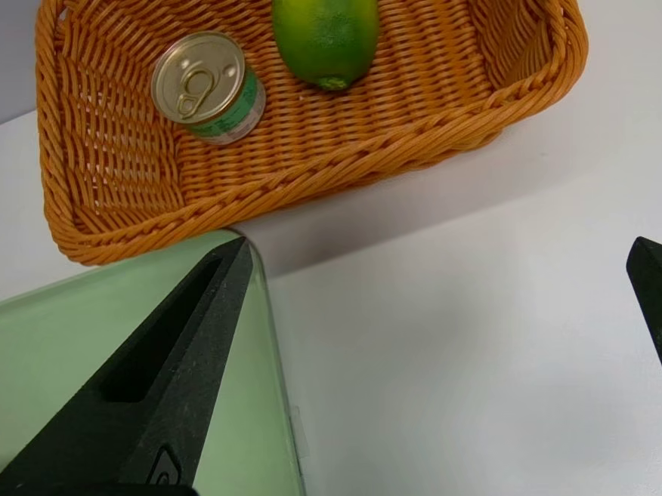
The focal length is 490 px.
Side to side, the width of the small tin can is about 2.9in.
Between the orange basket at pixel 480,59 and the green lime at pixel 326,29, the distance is 4.0in.
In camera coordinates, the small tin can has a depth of 12.2in.
